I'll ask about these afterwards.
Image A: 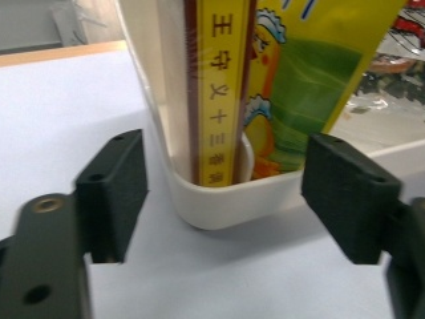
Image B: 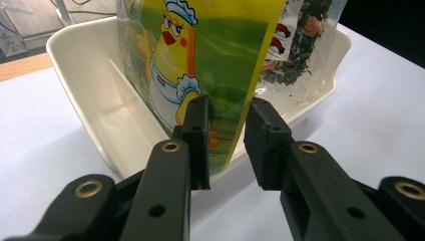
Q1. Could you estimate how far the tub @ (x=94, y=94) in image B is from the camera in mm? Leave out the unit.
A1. 205

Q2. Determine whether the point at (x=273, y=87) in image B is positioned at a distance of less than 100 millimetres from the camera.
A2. No

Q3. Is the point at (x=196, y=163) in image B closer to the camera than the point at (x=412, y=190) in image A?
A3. Yes

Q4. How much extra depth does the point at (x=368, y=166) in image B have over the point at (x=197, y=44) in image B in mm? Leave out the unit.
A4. 132

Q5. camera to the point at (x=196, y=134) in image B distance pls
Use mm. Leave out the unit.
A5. 79

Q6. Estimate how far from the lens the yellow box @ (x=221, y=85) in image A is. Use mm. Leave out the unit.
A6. 103

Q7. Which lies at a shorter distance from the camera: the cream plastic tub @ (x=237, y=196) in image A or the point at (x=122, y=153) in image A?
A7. point at (x=122, y=153) in image A

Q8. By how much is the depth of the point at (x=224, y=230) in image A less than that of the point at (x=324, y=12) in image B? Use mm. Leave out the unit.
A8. 26

